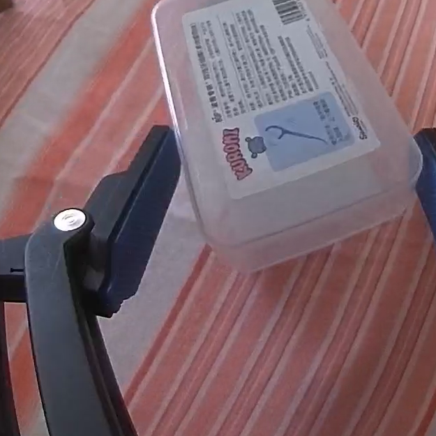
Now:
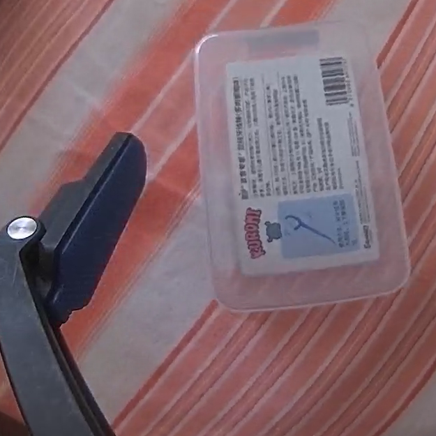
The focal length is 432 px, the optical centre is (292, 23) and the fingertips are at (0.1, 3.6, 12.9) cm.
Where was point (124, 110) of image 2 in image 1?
[75, 130]
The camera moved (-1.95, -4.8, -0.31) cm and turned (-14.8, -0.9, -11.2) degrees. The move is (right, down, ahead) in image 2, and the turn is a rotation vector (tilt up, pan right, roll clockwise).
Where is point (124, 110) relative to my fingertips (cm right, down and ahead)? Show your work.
Match in image 1: (75, 130)
Lens distortion: large, but it mostly cancels out here
Without the rotation = (75, 130) rotated by (14.8, 0.9, 11.2) degrees = (82, -25)
Shift in y = -25 - 110 = -135 px
Pixels from centre = -25 - 23 = -48 px
Depth = (focal length · move down - pixels from centre · move ahead) / shift = (432 · (-4.8) - (-48) · (-0.31)) / (-135) = (-2073.6 - 14.88) / (-135) = -2088.48 / (-135) = 15.5 cm
Right of the camera ≈ -6.4 cm
Down from the camera ≈ 3.3 cm
From the fingertips = (right, down, depth) - fingertips = (-6.4, 3.3, 15.5) - (0.1, 3.6, 12.9) = (-6.5, -0.3, 2.6) cm
Is that point where the fingertips would close? no
